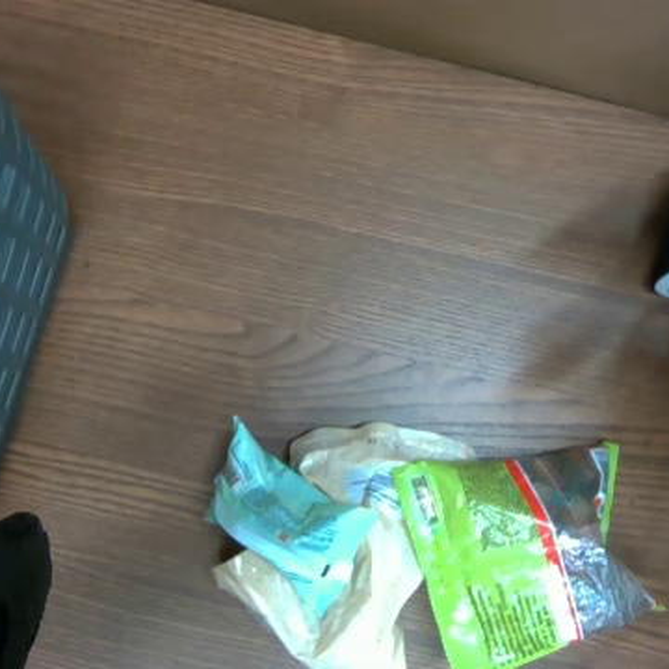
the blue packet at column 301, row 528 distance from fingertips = 29.0 centimetres
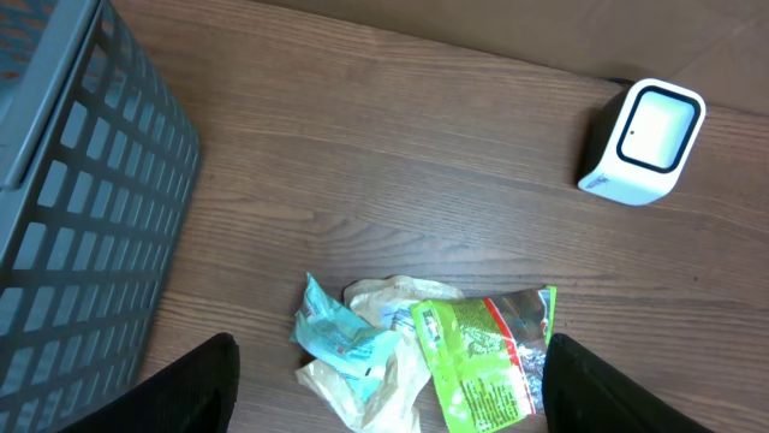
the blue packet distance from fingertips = 29.0 centimetres
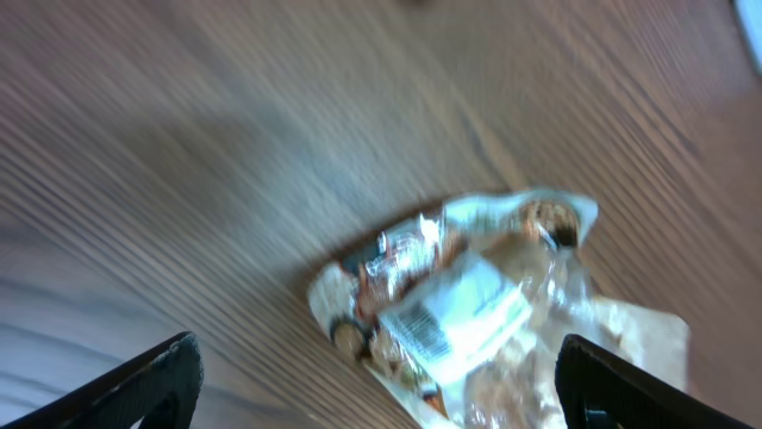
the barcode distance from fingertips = 6.3 centimetres
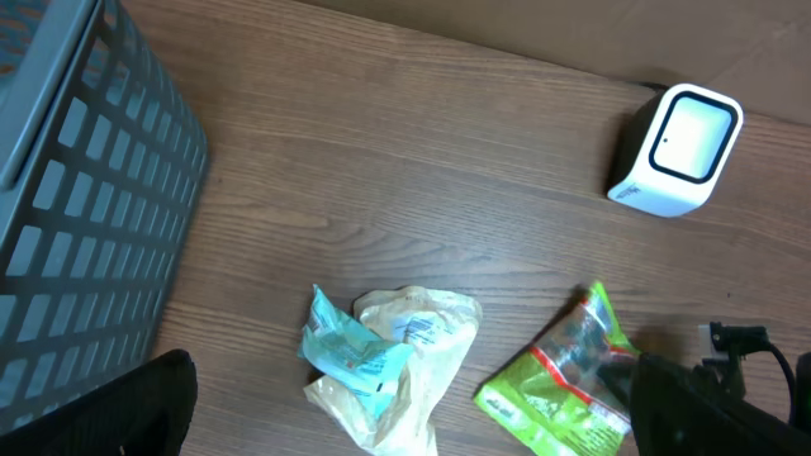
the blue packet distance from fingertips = 29.7 centimetres
